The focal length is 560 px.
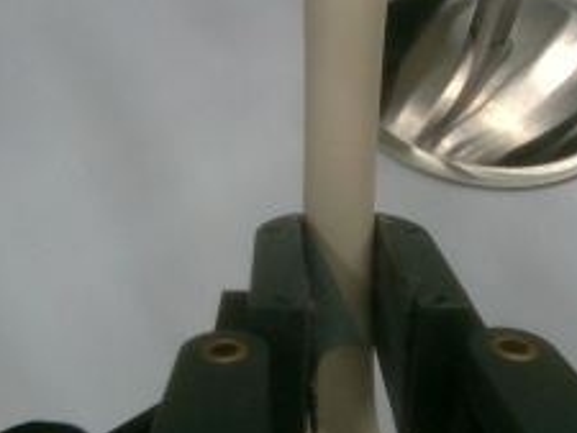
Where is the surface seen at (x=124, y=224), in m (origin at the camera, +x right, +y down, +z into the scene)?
(-0.067, 0.003, 0.227)

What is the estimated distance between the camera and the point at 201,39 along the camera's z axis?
0.282 metres

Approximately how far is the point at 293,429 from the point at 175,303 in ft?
0.466

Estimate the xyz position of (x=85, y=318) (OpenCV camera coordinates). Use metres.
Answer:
(-0.076, 0.038, 0.208)

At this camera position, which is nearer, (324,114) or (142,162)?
(324,114)

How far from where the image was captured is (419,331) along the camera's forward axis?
0.075m

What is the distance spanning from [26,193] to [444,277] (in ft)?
0.669

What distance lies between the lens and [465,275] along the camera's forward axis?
0.216m

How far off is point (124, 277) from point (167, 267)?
0.67 inches

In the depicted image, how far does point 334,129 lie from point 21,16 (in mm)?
258

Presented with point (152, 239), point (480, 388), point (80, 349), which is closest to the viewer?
point (480, 388)

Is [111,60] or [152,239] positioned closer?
[152,239]

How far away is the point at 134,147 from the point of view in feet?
0.810

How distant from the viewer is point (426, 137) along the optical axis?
248 millimetres

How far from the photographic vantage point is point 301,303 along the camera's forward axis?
0.077m

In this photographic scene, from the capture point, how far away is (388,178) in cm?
24.0

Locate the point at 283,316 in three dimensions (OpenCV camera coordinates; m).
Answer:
(-0.001, 0.014, 0.076)

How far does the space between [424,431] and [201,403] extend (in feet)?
0.113

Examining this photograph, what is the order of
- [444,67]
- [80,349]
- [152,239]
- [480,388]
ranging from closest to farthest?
[480,388], [80,349], [152,239], [444,67]

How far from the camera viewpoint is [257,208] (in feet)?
0.761

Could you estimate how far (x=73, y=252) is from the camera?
0.725ft

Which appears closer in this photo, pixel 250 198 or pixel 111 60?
pixel 250 198

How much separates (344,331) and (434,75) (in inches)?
7.91
